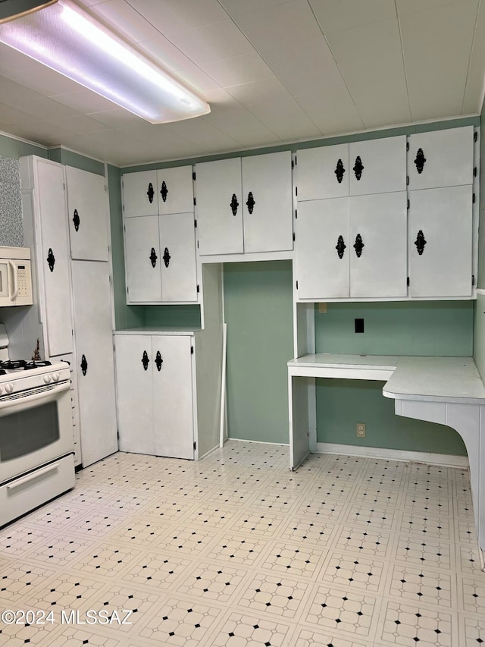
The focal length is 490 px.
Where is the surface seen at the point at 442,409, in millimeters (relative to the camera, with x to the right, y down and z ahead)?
(1040, 450, 2549)

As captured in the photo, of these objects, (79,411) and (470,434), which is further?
(79,411)

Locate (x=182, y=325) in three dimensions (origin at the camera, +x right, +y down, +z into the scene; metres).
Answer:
(-0.60, 0.02, 4.85)

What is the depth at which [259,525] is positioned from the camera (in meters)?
3.10

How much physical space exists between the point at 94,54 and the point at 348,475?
10.8ft

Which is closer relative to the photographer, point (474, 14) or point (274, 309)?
point (474, 14)

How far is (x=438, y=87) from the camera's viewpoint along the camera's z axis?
2973mm

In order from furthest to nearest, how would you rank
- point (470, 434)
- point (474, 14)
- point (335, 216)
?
point (335, 216) > point (470, 434) > point (474, 14)

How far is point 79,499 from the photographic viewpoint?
11.7 ft

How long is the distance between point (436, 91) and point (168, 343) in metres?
2.79

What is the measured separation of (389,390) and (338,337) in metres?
1.62

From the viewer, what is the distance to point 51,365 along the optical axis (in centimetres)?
350

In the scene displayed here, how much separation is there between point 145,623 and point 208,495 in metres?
1.37

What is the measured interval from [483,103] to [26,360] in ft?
12.1

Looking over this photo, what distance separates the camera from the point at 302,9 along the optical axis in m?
2.08

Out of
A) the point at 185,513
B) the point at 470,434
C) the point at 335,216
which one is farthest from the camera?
the point at 335,216

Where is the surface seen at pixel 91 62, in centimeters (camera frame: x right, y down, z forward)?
(-74, -127, 239)

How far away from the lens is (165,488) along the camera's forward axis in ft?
12.2

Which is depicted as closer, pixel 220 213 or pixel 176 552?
pixel 176 552

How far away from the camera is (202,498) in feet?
11.6

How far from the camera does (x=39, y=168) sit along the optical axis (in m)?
3.68

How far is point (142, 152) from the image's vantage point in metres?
4.22

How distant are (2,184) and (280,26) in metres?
2.35
